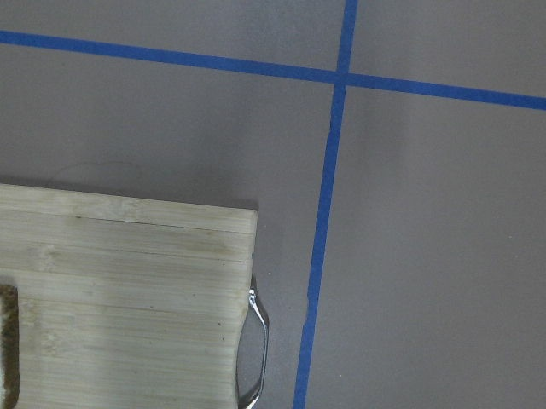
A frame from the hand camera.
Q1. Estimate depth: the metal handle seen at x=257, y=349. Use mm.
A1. about 330 millimeters

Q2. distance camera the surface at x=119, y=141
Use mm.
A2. about 325 millimeters

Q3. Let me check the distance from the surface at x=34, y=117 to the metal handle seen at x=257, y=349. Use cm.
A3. about 27 centimeters

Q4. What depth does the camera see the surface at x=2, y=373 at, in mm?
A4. about 305 millimeters

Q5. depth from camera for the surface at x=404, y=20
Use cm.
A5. about 33 centimeters

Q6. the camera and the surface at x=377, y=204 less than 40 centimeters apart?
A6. yes

